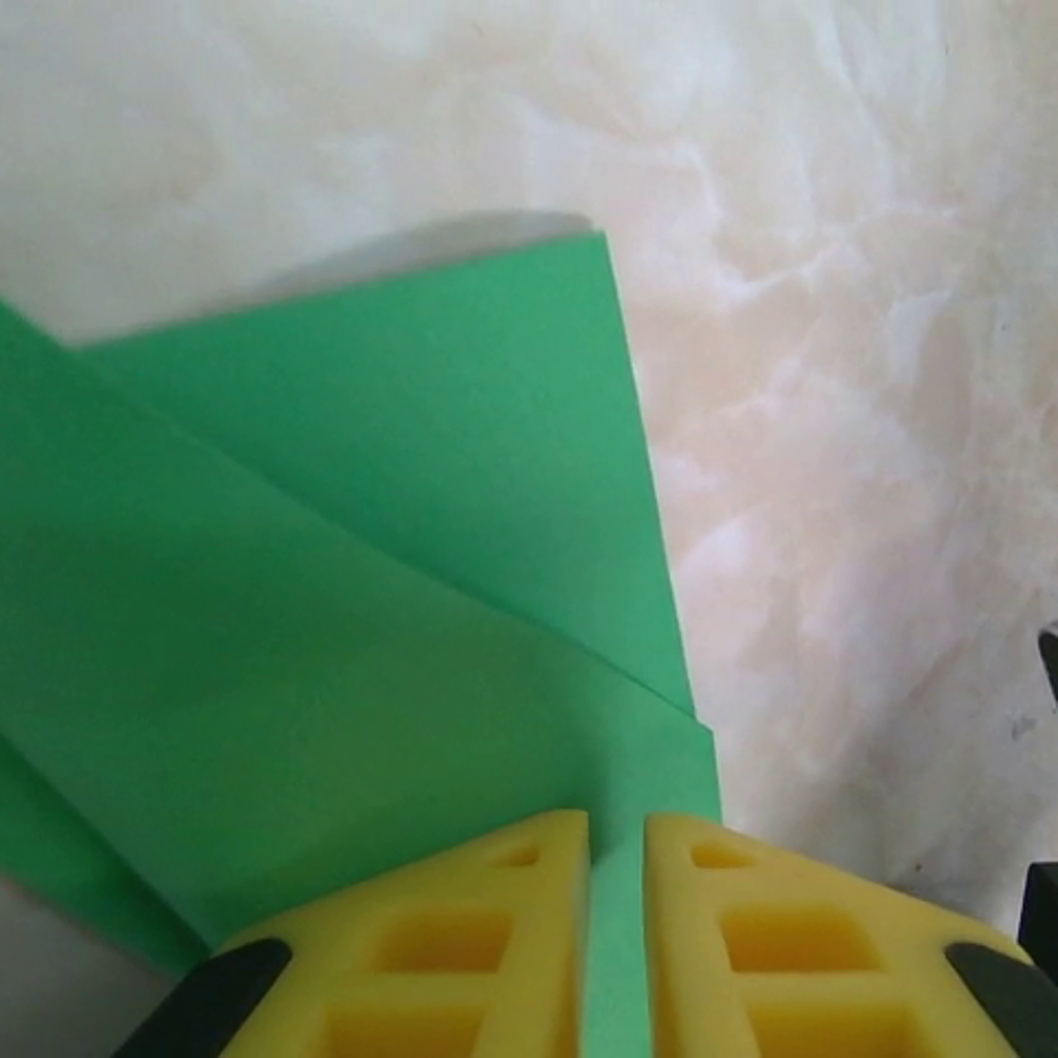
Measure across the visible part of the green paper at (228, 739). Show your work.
Real size ≈ 3.0 cm
Edge pixels: (144, 879), (351, 538)
Size in pixels = √((351 − 144)² + (879 − 538)²) = 399 px
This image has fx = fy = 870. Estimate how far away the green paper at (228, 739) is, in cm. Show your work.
Depth = focal length × real size ÷ size in pixels = 870 × 3.0 ÷ 399 = 6.5 cm
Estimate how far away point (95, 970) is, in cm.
6.4
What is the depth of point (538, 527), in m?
0.087
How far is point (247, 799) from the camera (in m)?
0.070
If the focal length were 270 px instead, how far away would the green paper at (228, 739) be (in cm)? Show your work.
Depth = focal length × real size ÷ size in pixels = 270 × 3.0 ÷ 399 = 2.0 cm
